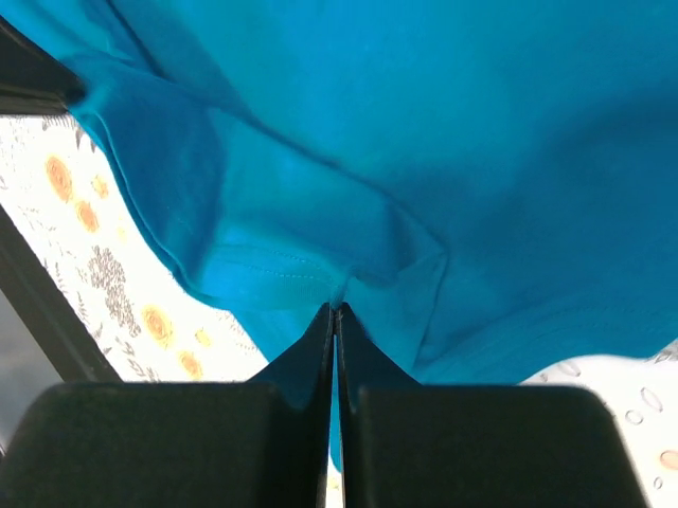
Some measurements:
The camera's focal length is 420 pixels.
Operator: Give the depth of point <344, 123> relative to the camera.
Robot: Roughly 0.193 metres.
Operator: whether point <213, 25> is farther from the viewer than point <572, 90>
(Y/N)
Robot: Y.
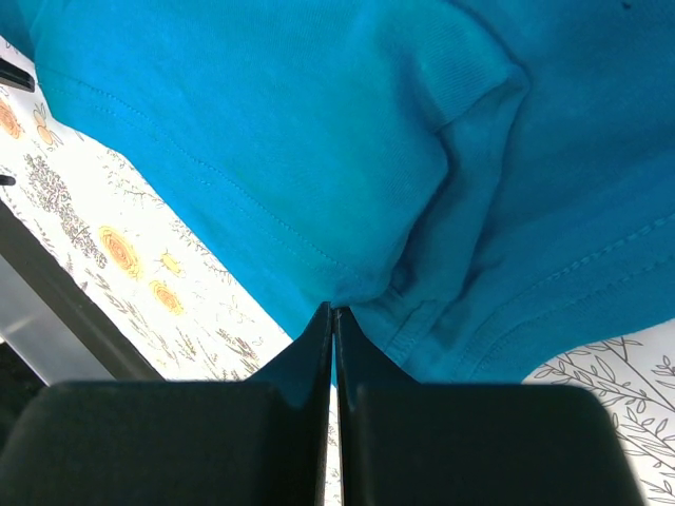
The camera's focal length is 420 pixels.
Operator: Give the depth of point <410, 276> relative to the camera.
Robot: Roughly 0.131 metres.
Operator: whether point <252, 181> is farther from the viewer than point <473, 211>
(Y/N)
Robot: Y.
